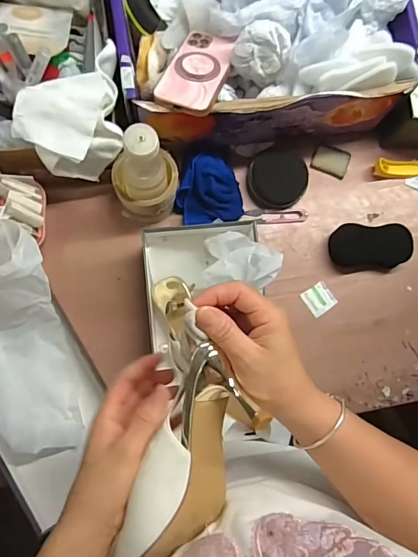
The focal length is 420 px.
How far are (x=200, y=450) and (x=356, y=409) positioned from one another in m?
0.382

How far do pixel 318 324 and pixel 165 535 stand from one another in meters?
0.409

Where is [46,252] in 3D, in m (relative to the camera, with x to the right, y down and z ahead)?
(-0.239, -0.038, 0.632)

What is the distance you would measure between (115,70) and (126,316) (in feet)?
1.102

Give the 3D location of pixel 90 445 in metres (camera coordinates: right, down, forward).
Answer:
(-0.096, 0.137, 0.344)

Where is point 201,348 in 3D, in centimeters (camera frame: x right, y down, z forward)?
(-0.6, 5.6, 33.6)

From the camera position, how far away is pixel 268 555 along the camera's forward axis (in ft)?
0.907

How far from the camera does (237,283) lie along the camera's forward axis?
33.4 cm

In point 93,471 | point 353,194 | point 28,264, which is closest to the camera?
point 93,471

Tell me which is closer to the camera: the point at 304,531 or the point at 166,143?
the point at 304,531

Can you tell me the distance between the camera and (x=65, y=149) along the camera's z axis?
528mm

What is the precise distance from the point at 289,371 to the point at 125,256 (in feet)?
1.249

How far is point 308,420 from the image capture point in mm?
334

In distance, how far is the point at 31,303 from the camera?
550 millimetres

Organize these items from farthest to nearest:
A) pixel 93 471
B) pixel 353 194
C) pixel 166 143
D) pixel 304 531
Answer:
pixel 353 194, pixel 166 143, pixel 93 471, pixel 304 531

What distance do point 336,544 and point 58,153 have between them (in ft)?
1.630

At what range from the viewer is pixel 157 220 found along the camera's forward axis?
2.120ft

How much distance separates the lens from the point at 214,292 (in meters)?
0.329

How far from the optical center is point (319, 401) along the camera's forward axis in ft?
1.127

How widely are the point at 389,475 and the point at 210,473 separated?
0.150 metres

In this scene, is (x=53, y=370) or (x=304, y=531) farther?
(x=53, y=370)

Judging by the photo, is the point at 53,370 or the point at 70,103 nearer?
the point at 70,103

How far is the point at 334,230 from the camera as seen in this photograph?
2.181 feet
